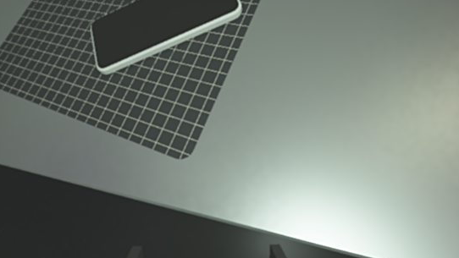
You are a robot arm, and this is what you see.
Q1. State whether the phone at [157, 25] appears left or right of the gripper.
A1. left

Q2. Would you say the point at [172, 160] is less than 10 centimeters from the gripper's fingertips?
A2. yes

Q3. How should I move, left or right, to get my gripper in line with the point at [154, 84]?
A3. left

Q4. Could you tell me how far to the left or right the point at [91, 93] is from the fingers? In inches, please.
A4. left: 4.4 inches

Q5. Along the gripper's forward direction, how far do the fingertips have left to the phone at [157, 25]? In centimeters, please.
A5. 11.2 centimeters

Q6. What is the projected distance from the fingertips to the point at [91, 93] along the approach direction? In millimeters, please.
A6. 103 millimeters

